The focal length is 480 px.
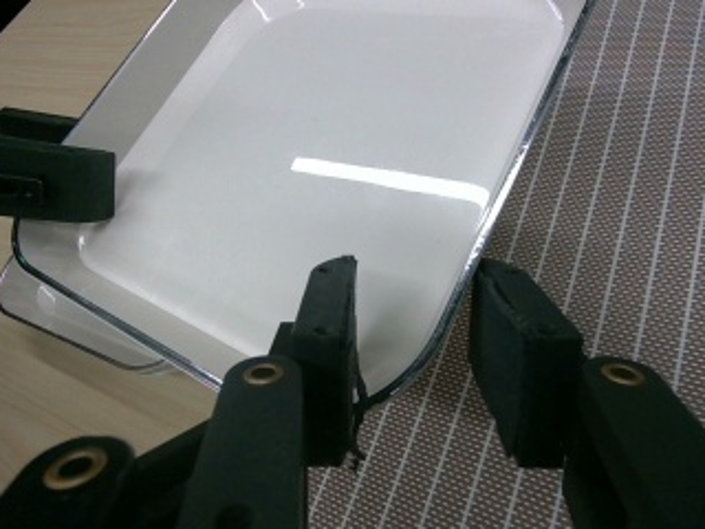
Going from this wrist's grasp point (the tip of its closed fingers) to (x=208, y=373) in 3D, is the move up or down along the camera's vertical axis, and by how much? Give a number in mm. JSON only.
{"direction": "down", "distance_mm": 17}

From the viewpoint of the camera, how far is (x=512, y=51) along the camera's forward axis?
0.458ft

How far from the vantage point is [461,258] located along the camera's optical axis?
101 millimetres

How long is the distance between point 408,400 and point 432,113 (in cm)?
10.3

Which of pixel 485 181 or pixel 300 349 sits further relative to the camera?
pixel 485 181

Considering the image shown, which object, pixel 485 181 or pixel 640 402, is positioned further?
pixel 485 181

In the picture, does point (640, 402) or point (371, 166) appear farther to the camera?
point (371, 166)

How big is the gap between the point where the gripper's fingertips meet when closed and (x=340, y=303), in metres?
0.035

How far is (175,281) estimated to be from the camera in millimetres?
142

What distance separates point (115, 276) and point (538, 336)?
132mm

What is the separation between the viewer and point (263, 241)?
0.448 feet

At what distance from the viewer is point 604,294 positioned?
0.563 ft

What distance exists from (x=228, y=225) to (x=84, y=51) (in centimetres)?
38.5

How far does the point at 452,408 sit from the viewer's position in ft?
0.563

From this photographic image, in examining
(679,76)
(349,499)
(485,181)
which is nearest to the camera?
(485,181)

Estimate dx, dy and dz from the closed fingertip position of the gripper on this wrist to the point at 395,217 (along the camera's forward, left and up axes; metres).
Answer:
(0.008, 0.003, 0.018)

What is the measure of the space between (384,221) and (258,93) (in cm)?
8.2

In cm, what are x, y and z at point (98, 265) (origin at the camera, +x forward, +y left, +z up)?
(16.0, 8.3, 0.0)

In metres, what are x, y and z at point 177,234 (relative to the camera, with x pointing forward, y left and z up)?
(0.152, 0.055, 0.009)

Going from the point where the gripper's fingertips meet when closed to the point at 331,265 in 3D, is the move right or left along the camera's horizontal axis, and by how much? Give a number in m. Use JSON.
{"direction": "left", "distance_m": 0.017}

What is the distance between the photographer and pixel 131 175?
174 mm

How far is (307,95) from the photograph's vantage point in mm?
164

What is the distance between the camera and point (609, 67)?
220mm

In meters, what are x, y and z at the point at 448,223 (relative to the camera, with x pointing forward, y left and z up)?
(0.110, -0.022, 0.009)

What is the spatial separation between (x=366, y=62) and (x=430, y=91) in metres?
0.031

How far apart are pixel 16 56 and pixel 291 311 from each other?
51.8 cm

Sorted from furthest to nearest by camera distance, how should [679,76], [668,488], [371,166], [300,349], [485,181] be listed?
[679,76], [371,166], [485,181], [300,349], [668,488]
